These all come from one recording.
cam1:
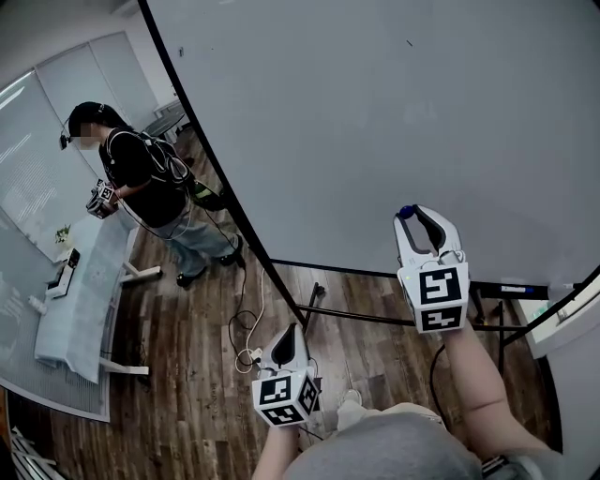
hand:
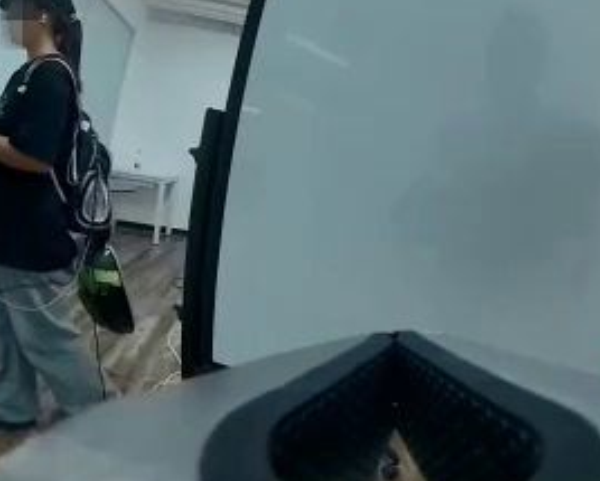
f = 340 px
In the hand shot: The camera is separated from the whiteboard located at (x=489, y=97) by 0.29 metres.
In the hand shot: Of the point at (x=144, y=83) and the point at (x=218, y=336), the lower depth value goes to the point at (x=218, y=336).
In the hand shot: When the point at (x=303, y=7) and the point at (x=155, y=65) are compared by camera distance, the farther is the point at (x=155, y=65).
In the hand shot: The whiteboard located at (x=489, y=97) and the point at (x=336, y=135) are 0.17 metres apart.
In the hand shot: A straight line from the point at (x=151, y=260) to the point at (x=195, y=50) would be 2.61 metres long.
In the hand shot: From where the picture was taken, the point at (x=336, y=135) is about 0.35 metres away.
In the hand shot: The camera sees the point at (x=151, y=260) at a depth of 3.45 metres.
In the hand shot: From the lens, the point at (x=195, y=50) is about 3.90 metres away.
